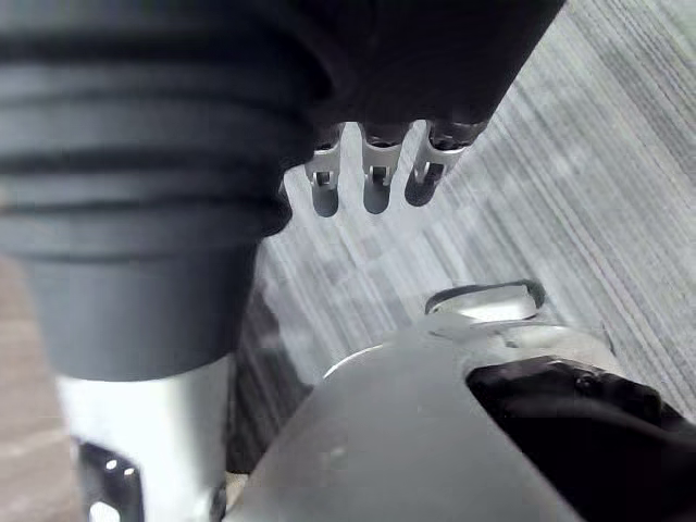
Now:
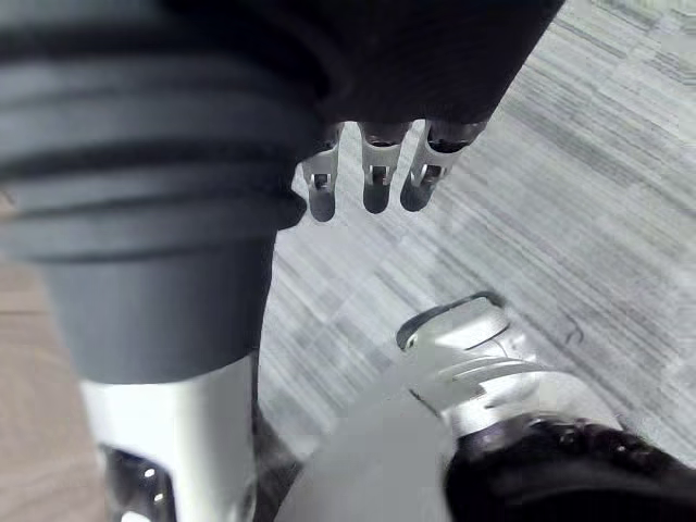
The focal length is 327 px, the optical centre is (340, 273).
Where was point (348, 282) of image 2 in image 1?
[394, 234]
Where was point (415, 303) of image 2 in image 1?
[455, 276]
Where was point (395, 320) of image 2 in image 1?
[429, 286]
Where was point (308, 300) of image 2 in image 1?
[348, 240]
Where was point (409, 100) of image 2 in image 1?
on the gripper
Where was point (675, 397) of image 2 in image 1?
hidden
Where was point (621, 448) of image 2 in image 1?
moved
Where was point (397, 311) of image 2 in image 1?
[434, 278]
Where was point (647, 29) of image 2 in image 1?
out of view
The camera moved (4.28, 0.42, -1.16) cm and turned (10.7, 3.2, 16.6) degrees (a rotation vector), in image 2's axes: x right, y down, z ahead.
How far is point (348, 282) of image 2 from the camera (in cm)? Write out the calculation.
Same point in image 1: (394, 234)
Lens distortion: small
Corrected for the turn = (394, 234) rotated by (-10.7, -3.2, -16.6) degrees = (371, 284)
Parallax in x = 371 − 348 = 23 px
Pixels from centre = 371 − 340 = 31 px
Depth = (focal length × move right − pixels from centre × move ahead) / parallax = (327 × 4.28 − 31 × (-1.16)) / 23 = (1399.56 − (-35.96)) / 23 = 1435.52 / 23 = 62.4 cm
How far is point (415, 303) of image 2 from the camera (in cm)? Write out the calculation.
Same point in image 1: (455, 276)
Lens distortion: small
Corrected for the turn = (455, 276) rotated by (-10.7, -3.2, -16.6) degrees = (441, 306)
Parallax in x = 441 − 415 = 26 px
Pixels from centre = 441 − 340 = 101 px
Depth = (focal length × move right − pixels from centre × move ahead) / parallax = (327 × 4.28 − 101 × (-1.16)) / 26 = (1399.56 − (-117.16)) / 26 = 1516.72 / 26 = 58.3 cm
